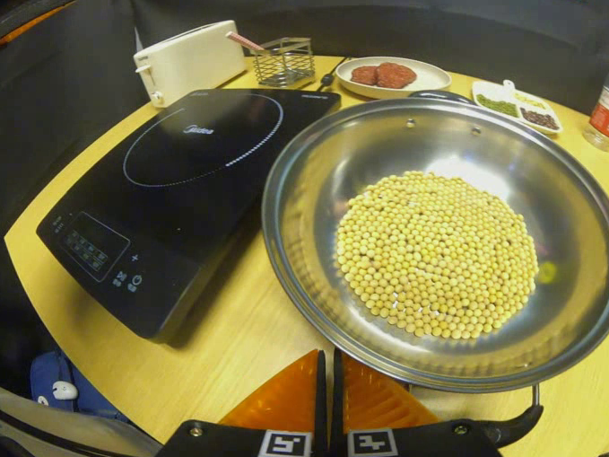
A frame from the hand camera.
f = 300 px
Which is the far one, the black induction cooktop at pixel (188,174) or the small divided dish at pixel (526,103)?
The small divided dish

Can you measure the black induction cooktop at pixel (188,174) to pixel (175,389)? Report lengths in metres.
0.214 m

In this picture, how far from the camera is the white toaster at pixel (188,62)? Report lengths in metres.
0.438 m

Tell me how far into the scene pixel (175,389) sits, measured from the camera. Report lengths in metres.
0.174 m

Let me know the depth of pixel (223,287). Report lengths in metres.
0.232 m

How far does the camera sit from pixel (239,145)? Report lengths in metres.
0.279 m

